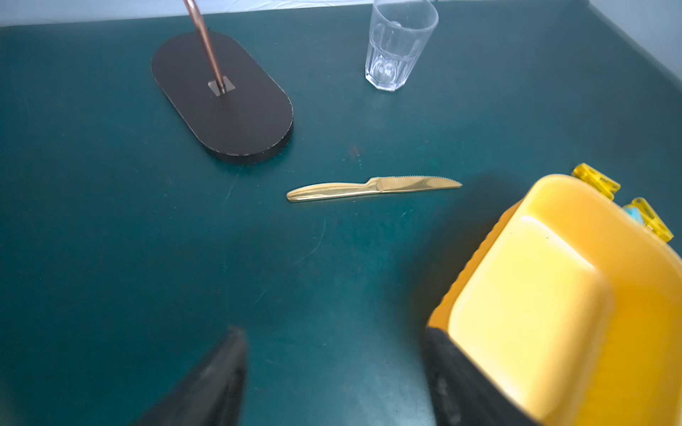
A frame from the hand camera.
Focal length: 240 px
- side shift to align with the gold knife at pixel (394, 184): right 70 millimetres
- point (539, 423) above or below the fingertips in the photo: below
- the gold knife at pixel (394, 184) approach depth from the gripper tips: 213 millimetres
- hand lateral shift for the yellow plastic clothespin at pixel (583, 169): right 340 millimetres
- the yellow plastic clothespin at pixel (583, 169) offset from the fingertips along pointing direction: 253 millimetres
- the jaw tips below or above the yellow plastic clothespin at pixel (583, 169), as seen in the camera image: below
